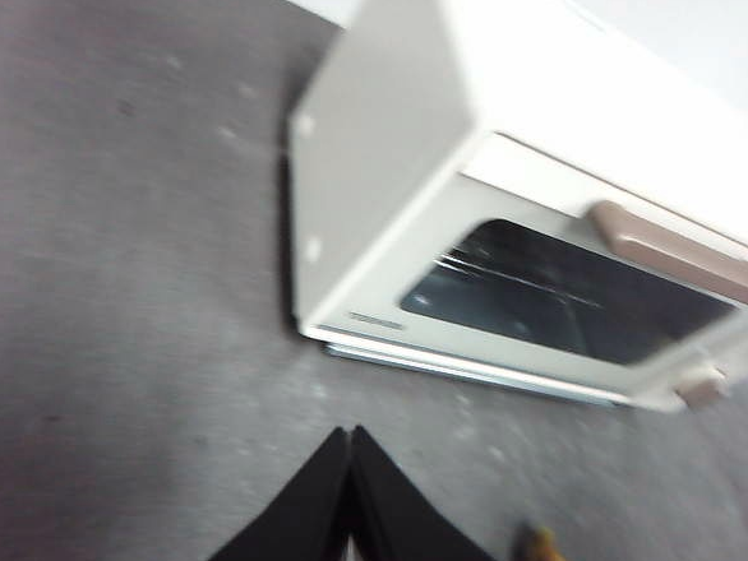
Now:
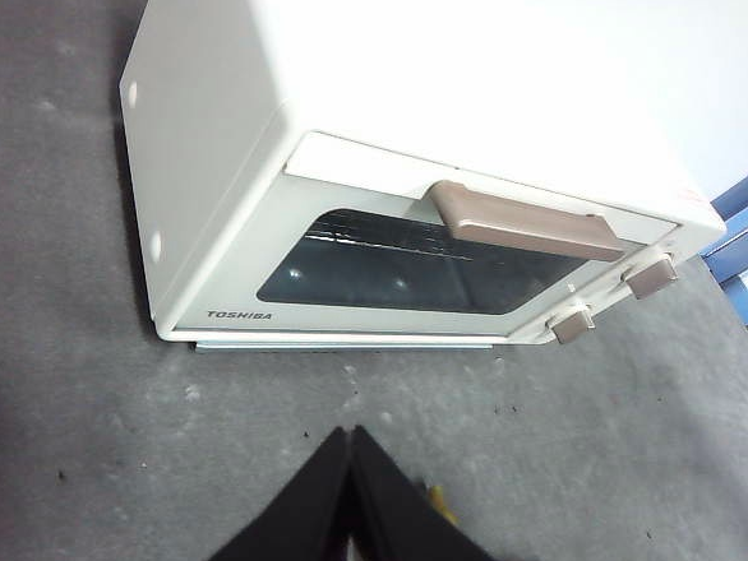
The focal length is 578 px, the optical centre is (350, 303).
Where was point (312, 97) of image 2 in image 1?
[497, 105]
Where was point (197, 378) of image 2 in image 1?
[323, 379]
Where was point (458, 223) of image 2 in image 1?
[621, 238]
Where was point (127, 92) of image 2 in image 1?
[299, 126]
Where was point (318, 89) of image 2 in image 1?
[502, 100]
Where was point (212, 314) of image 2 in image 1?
[353, 315]
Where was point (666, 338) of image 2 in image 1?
out of view
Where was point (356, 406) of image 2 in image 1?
[468, 436]
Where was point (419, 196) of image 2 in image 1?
[578, 215]
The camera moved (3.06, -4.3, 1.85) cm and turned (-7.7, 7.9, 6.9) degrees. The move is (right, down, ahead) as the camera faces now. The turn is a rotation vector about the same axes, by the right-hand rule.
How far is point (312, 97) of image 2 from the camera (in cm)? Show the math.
Match in image 1: (497, 105)
Lens distortion: small
With the camera's turn undone = (497, 105) rotated by (7.7, -7.9, -6.9) degrees = (390, 7)
Parallax in y = 7 − 97 = -90 px
Pixels from centre = 7 − 303 = -296 px
Depth = (focal length × move down − pixels from centre × move ahead) ÷ parallax = (578 × (-4.3) − (-296) × 1.85) ÷ (-90) = (-2485.4 − (-547.6)) ÷ (-90) = -1937.8 ÷ (-90) = 21.5 cm
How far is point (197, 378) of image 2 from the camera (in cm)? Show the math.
Match in image 1: (323, 379)
Lens distortion: small
With the camera's turn undone = (323, 379) rotated by (7.7, -7.9, -6.9) degrees = (248, 309)
Parallax in y = 309 − 378 = -69 px
Pixels from centre = 309 − 303 = 6 px
Depth = (focal length × move down − pixels from centre × move ahead) ÷ parallax = (578 × (-4.3) − 6 × 1.85) ÷ (-69) = (-2485.4 − 11.1) ÷ (-69) = -2496.5 ÷ (-69) = 36.2 cm
